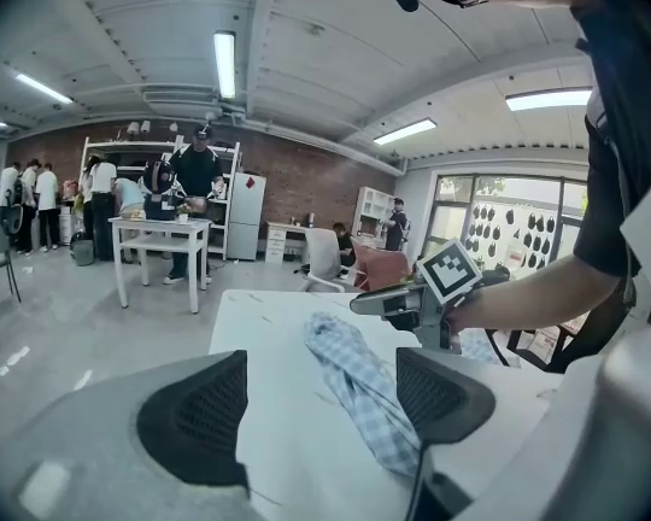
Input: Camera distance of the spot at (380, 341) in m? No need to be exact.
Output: Around 0.4 m.
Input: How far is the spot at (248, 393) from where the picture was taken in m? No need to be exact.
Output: It's roughly 0.2 m from the lens.
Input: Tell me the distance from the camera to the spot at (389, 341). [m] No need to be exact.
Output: 0.4 m from the camera.
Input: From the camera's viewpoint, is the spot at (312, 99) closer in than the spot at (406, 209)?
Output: Yes
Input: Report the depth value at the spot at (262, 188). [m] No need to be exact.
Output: I'd say 2.9 m.
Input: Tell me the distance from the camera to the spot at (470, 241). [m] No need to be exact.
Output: 3.1 m or so.
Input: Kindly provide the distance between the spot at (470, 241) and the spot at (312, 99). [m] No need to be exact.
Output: Looks like 3.9 m.
